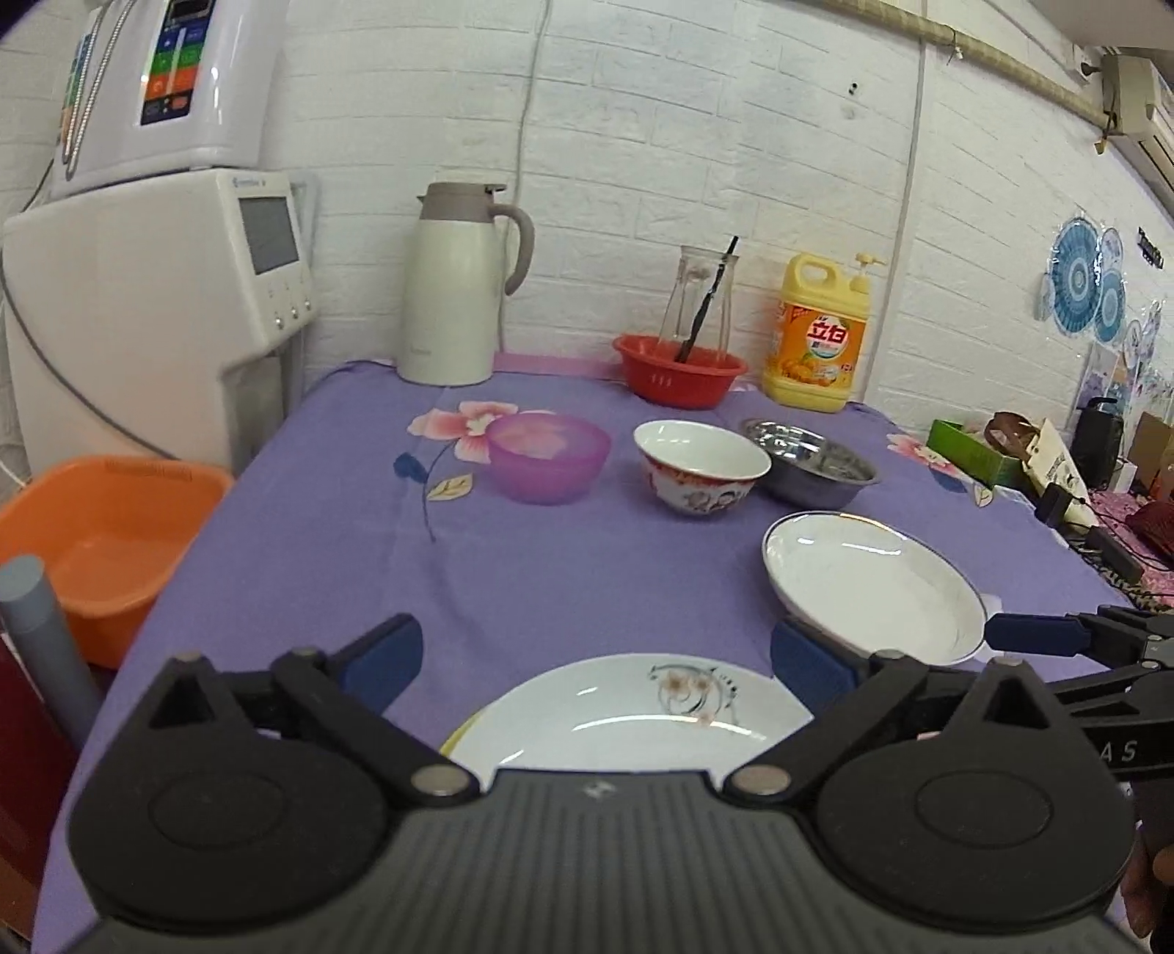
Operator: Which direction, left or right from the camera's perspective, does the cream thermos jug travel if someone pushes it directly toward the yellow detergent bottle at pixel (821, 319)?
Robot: right
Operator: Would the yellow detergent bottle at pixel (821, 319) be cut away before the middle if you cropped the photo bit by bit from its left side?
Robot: no
